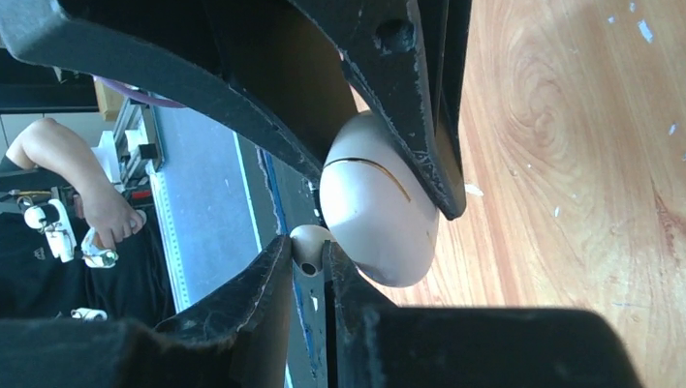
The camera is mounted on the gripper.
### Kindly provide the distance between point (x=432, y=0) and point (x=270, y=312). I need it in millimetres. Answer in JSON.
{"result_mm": 89}

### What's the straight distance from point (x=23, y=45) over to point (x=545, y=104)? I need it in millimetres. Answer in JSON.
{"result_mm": 193}

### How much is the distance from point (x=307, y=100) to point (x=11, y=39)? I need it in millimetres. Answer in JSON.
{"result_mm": 70}

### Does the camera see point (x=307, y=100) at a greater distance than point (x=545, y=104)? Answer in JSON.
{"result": false}

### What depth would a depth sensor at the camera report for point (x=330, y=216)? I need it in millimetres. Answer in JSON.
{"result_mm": 114}

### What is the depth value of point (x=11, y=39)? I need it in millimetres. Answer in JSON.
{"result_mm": 71}

